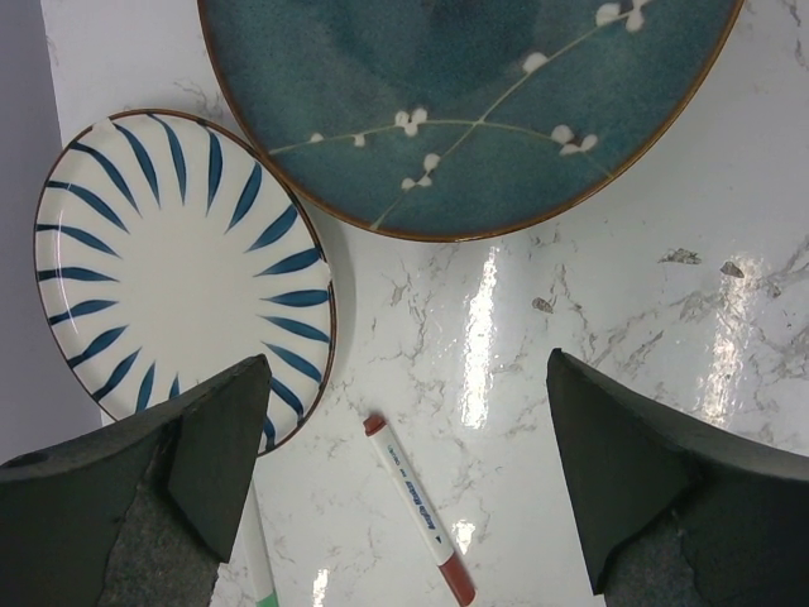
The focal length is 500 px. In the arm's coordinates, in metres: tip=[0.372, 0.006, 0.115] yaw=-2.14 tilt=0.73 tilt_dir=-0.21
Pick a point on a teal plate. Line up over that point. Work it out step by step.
Teal plate: at (427, 119)
Spot straight below the gripper: (471, 301)
Gap right in the image ≈ -0.018 m
Gap up in the image ≈ 0.084 m
Image right, in the arm's axes = (cos(yaw), sin(yaw)) = (cos(-2.14), sin(-2.14)) = (-0.539, -0.842)
Image up, in the arm's axes = (-sin(yaw), cos(yaw)) = (0.842, -0.539)
Move = gap right × image right + gap up × image up = -0.018 × (-0.539, -0.842) + 0.084 × (0.842, -0.539) = (0.080, -0.030) m
Goal = tip + move = (0.372, 0.006) + (0.080, -0.030) = (0.452, -0.024) m
Distance to move = √(0.080² + (-0.030)²) = 0.085 m
Lined up already (within 0.02 m)? 0.085 ≥ 0.02, so no
